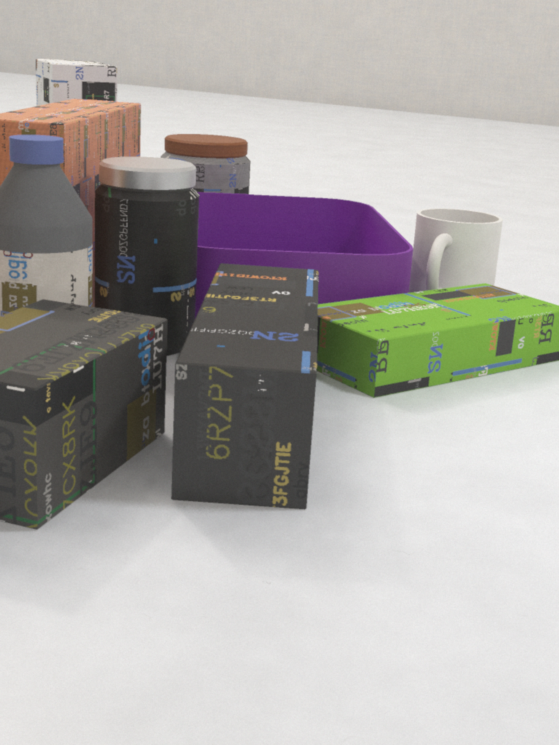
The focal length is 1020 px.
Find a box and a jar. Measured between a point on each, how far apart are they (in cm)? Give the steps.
Box: pixel (247, 390), depth ~ 46.7 cm
Jar: pixel (148, 241), depth ~ 66.0 cm
Offset in the image plane ~ 11.6 cm
Depth offset = 66.0 - 46.7 = 19.3 cm
Straight-line distance = sqrt(offset in the image plane**2 + depth offset**2) = sqrt(11.6**2 + 19.3**2) = 22.5 cm
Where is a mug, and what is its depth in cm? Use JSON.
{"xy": [454, 249], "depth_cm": 82.1}
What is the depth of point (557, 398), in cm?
66.2
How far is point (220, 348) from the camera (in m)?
0.489
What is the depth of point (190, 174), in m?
0.669
